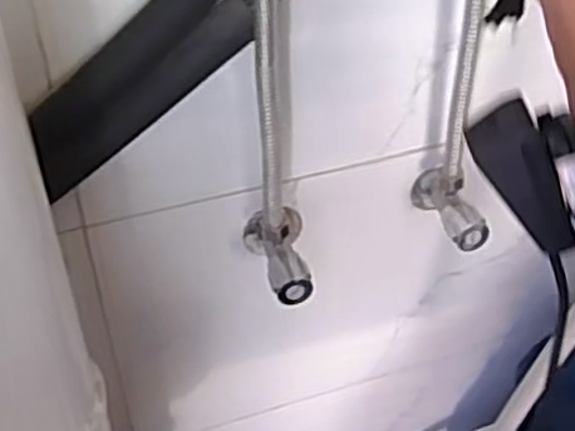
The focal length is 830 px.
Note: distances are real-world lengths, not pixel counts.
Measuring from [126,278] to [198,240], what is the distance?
7.0cm

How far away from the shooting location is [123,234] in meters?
0.699

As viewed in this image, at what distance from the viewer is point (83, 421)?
1.913ft

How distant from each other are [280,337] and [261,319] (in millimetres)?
34

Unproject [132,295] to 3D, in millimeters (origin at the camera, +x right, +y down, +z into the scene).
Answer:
(-136, 70, 744)

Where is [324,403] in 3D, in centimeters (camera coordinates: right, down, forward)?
(4.2, 21.0, 94.0)

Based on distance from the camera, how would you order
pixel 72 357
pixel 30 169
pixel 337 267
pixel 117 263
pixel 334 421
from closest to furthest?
pixel 30 169 < pixel 72 357 < pixel 117 263 < pixel 337 267 < pixel 334 421

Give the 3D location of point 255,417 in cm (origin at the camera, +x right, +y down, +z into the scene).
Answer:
(-3.4, 22.0, 92.1)

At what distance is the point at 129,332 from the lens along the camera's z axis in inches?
30.23

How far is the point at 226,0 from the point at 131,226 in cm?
21.8

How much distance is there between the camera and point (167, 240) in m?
0.719

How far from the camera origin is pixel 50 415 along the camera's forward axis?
54.7 cm

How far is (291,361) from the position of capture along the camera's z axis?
0.874 metres

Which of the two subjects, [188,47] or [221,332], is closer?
[188,47]

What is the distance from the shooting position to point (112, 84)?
58.0 cm

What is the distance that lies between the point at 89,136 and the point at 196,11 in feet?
0.382

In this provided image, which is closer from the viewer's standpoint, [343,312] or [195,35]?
[195,35]

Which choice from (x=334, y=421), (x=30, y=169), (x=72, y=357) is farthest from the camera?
(x=334, y=421)

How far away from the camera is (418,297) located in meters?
0.864

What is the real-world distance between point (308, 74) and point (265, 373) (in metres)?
0.347

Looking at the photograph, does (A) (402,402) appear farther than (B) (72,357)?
Yes

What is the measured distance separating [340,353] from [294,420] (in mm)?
107

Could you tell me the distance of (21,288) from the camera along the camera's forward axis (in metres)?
0.489
